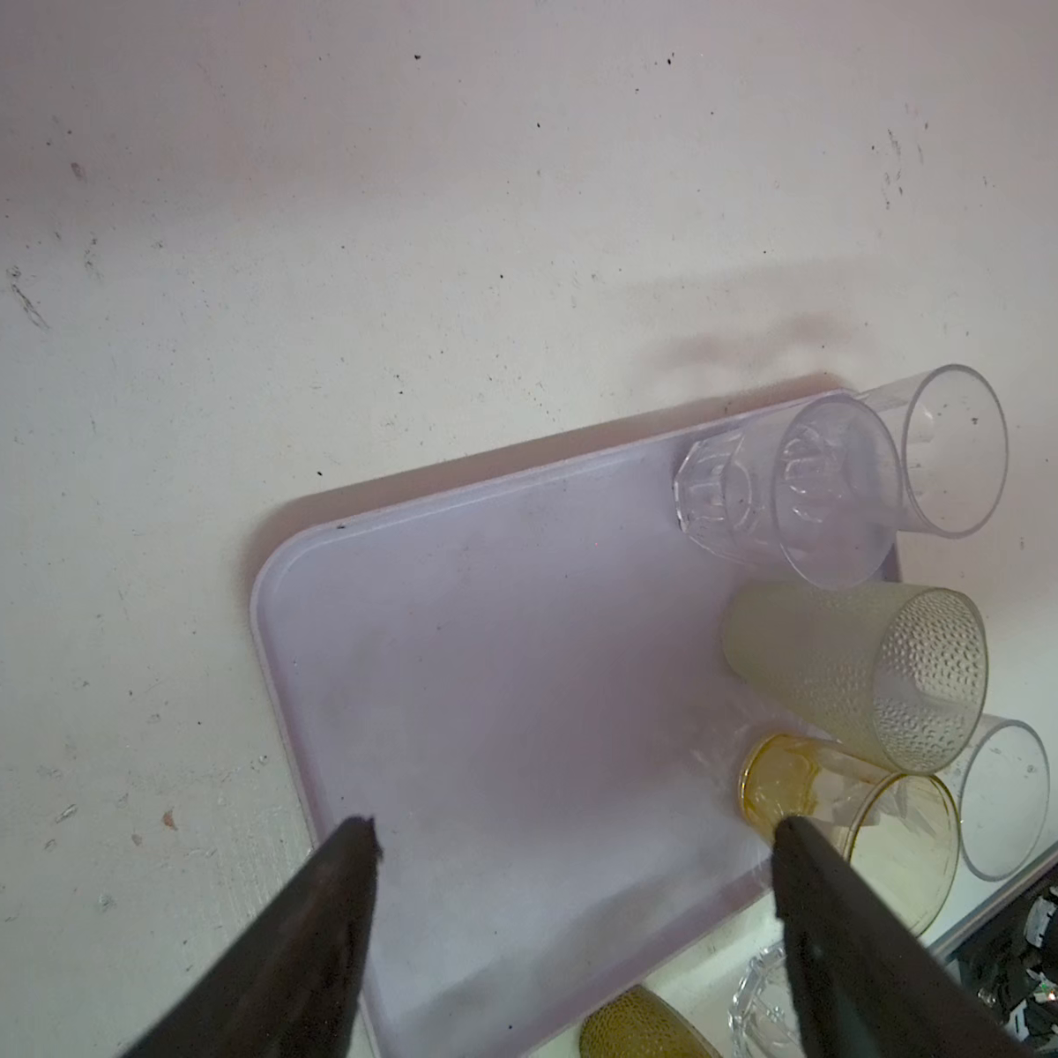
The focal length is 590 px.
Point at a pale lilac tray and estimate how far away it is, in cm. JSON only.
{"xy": [513, 703], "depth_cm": 30.1}
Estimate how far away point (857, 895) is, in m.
0.07
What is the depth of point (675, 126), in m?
0.34
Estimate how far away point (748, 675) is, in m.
0.34
